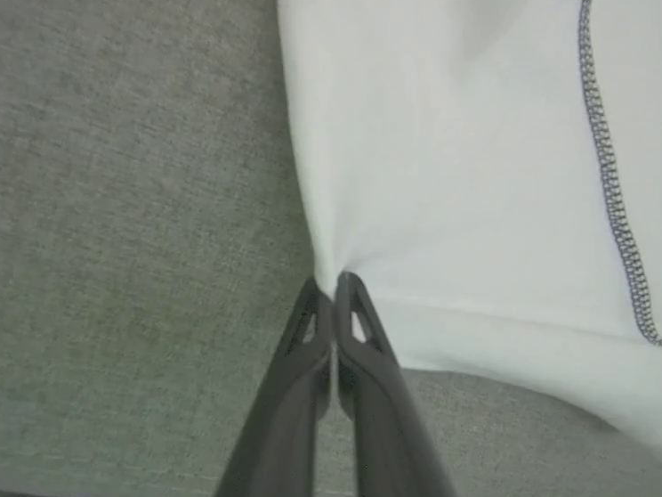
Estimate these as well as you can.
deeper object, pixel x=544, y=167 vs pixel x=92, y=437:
pixel x=544, y=167
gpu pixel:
no gpu in this image
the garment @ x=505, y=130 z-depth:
13.7 cm
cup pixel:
not in frame
